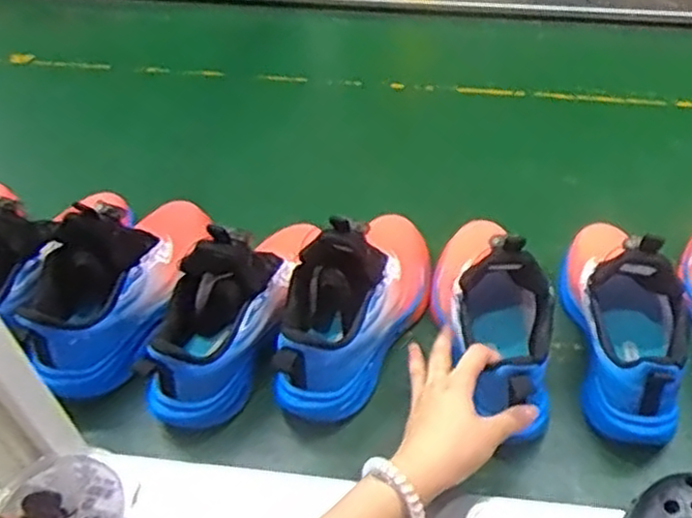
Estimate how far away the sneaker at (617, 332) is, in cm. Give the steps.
Edges: (608, 223), (653, 446)
True size across the view ≈ 19.8 cm
Size in the image = √((653 - 608)² + (446 - 223)²) = 227 px
Focal length ≈ 730 px
Distance from the camera = focal length × true size / size in the image = 730 × 19.8 / 227 = 63.7 cm
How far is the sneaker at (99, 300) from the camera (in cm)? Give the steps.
Edges: (173, 200), (72, 399)
True size across the view ≈ 20.4 cm
Size in the image = √((173 - 72)² + (399 - 200)²) = 223 px
Distance from the camera = focal length × true size / size in the image = 730 × 20.4 / 223 = 66.8 cm
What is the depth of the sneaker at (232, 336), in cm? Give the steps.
Edges: (286, 226), (202, 429)
True size across the view ≈ 20.0 cm
Size in the image = √((286 - 202)² + (429 - 226)²) = 220 px
Distance from the camera = focal length × true size / size in the image = 730 × 20.0 / 220 = 66.4 cm
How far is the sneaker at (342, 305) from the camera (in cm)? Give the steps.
Edges: (380, 215), (332, 423)
True size across the view ≈ 19.1 cm
Size in the image = √((380 - 332)² + (423 - 215)²) = 213 px
Distance from the camera = focal length × true size / size in the image = 730 × 19.1 / 213 = 65.5 cm
